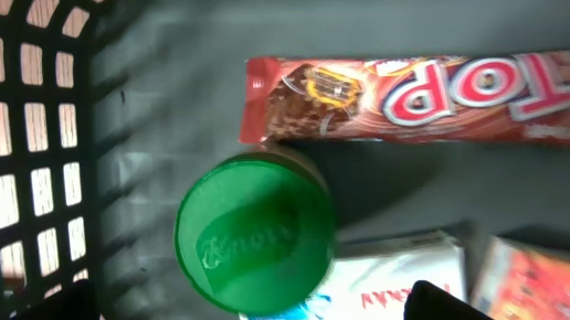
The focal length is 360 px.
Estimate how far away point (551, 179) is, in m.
0.195
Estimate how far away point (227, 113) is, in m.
0.220
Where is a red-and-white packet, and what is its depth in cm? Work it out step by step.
Location: (509, 97)
Endpoints: (418, 141), (419, 58)
Size in the image = sqrt((419 - 418)^2 + (141 - 58)^2) = 83 px
Real size: about 4.3 cm
Distance = focal length * real size / size in the image = 360 * 4.3 / 83 = 18.7 cm
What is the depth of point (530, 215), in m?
0.200
